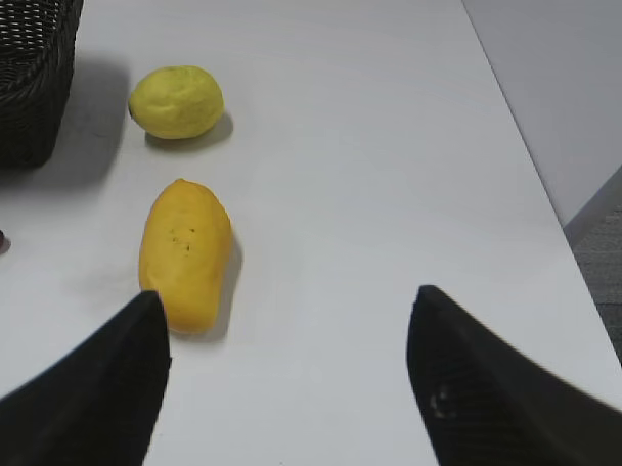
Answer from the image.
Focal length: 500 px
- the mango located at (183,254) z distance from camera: 32.2 cm
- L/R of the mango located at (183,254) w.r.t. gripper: left
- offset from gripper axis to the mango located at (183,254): 6.6 cm left / 7.7 cm down
